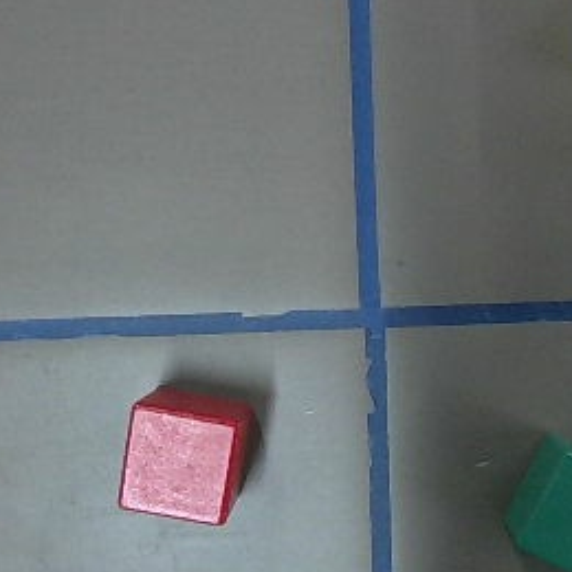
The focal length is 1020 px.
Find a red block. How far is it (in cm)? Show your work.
Location: (188, 438)
Opposite edges: (127, 444), (246, 468)
Size in the image = √((246 − 127)² + (468 − 444)²) = 121 px
Real size ≈ 5.3 cm
Depth = focal length × real size / size in the image = 1020 × 5.3 / 121 = 44.7 cm
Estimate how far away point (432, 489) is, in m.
0.500
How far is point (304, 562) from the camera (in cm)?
50.6
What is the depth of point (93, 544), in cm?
50.5
